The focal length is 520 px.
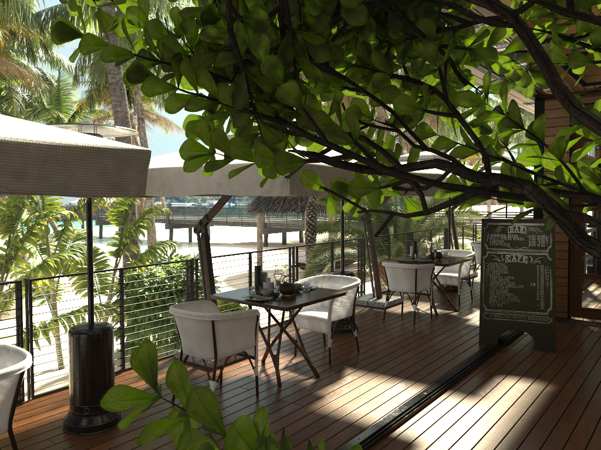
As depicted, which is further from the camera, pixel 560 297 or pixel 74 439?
pixel 560 297

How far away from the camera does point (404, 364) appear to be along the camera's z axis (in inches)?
201

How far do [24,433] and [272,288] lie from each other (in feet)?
7.37

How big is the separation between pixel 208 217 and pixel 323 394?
83.4 inches

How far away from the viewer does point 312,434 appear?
3.61 m

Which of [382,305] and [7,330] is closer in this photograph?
[382,305]

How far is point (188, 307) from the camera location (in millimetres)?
4365

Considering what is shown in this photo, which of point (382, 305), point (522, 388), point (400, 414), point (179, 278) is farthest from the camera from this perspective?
point (179, 278)

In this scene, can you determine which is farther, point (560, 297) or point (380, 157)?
point (560, 297)

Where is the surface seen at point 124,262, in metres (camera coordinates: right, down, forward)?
(-4.02, 1.08, 11.91)

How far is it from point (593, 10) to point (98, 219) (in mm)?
54569

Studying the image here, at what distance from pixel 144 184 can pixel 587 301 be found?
6471 millimetres

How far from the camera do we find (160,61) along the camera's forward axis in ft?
1.35

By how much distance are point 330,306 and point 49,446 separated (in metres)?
2.64

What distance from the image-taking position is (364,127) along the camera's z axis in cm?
45

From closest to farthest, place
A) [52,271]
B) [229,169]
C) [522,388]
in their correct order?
1. [229,169]
2. [522,388]
3. [52,271]

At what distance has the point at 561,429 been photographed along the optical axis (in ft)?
12.0

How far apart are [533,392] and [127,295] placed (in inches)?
379

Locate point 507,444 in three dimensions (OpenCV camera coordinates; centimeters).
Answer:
(138, 153, 345)

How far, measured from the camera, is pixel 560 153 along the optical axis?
0.43 metres

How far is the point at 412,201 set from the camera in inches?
18.1

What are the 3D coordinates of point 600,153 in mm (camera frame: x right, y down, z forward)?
(3864, -792, 6712)

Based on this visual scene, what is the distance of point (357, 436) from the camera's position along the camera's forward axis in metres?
3.51
